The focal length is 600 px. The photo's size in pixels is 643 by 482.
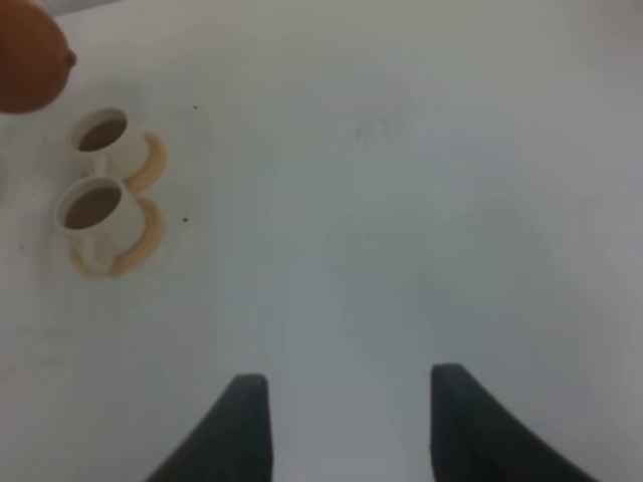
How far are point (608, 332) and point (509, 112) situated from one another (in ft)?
0.674

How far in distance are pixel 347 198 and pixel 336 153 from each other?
0.170ft

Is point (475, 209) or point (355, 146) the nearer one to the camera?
point (475, 209)

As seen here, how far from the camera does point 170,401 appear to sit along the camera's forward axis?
1.347 feet

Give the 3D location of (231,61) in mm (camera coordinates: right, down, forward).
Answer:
(-88, -185, 616)

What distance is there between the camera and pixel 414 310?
41.5cm

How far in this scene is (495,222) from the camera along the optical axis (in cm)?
44.4

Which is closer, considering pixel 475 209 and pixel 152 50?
pixel 475 209

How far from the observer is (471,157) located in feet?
1.586

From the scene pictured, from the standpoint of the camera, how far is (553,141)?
1.564 feet

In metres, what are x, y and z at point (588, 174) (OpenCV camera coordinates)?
(0.200, -0.052, 0.453)

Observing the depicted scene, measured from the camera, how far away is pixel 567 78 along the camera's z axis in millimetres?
513

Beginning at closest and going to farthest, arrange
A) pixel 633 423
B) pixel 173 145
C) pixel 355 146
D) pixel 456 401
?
1. pixel 456 401
2. pixel 633 423
3. pixel 355 146
4. pixel 173 145

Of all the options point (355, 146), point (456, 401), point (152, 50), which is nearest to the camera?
point (456, 401)

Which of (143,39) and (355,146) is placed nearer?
(355,146)

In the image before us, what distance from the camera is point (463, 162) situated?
1.582ft

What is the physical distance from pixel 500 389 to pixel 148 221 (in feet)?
0.975

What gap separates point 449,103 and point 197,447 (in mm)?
477

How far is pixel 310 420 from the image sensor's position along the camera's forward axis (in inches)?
15.11

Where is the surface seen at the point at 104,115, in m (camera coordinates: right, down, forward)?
(-0.180, -0.108, 0.512)

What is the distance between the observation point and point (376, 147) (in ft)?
1.672

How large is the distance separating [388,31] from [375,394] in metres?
0.370

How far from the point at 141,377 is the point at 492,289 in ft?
0.821
